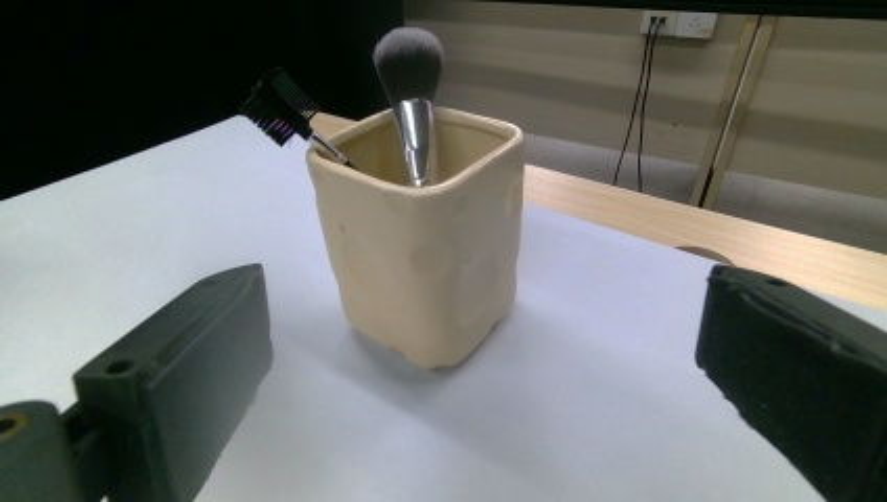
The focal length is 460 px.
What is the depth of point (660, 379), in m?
0.225
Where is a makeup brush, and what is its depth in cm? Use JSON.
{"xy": [408, 72], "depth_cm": 22.3}
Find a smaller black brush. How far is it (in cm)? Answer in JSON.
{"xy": [281, 105], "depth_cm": 19.3}
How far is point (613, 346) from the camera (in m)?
0.243
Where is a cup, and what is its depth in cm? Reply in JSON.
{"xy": [423, 252], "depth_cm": 18.3}
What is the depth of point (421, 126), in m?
0.225
